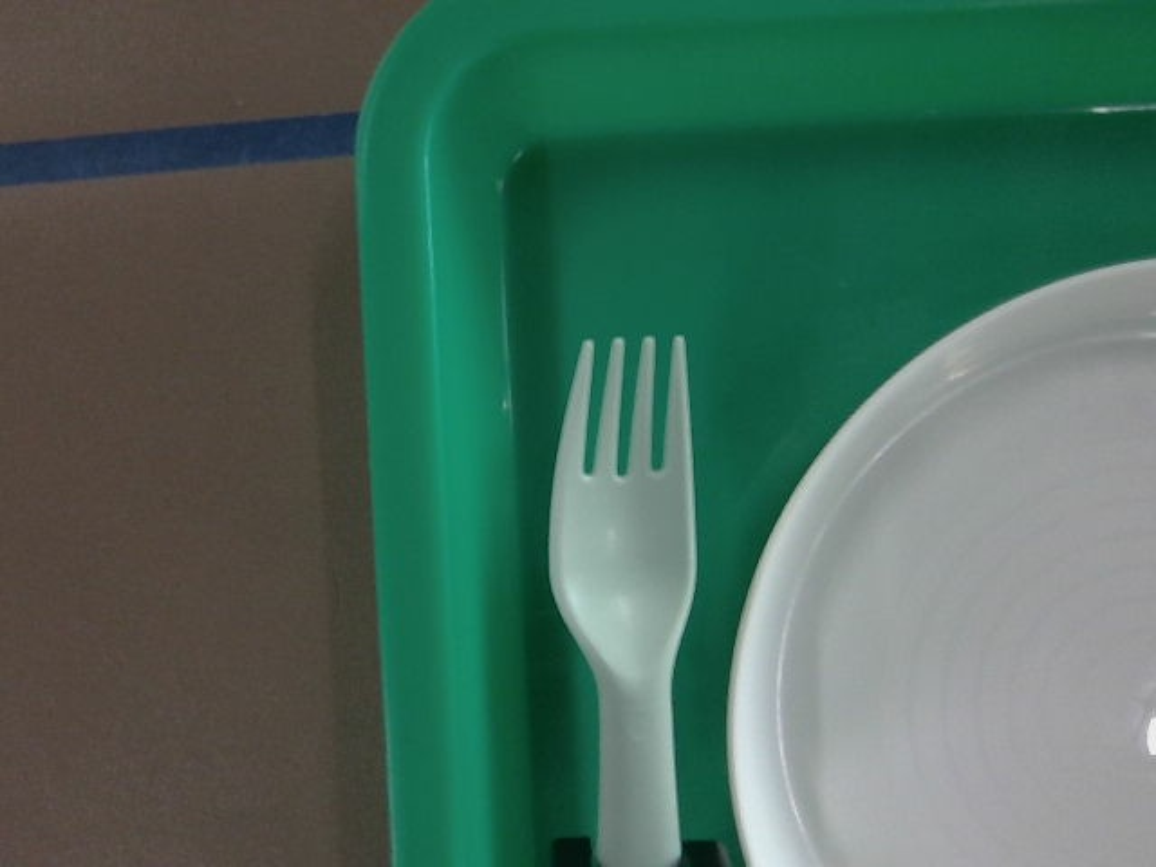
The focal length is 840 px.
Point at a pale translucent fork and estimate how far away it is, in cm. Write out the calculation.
Pixel: (620, 524)
Edge pixels: (557, 602), (690, 602)
Span in the image = 690 - 557 = 133 px
True span ≈ 2.6 cm
Depth = focal length · true span / span in the image = 840 · 2.6 / 133 = 16.4 cm
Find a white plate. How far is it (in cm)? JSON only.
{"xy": [945, 672], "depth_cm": 18.2}
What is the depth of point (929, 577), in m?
0.181
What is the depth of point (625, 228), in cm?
18.8
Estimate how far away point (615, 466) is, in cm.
17.8
